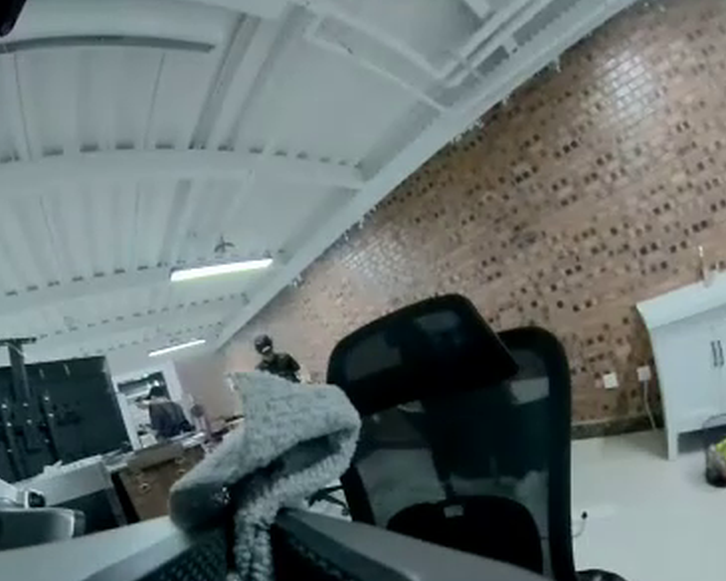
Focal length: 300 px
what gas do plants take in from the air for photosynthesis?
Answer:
carbon dioxide
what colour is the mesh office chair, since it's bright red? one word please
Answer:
black
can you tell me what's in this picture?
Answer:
a tilted view of a workspace with a grey fluffy cloth in front of a black office chair, a long brick wall, a white ceiling and a couple of people in the background.
How far back from the lens is the point at 510,221? Use m.
Answer:
2.48 m
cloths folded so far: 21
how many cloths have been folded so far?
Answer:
21 cloths
Roughly how far is the point seen at 466,424 from the point at 96,259 in the actual scene? Use m.
Answer:
3.31 m
Camera distance of the point at 100,379? Use m.
Answer:
1.26 m
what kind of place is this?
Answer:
an indoor office or workshop
Estimate the camera's range to the point seen at 466,424. Use m.
Answer:
0.54 m
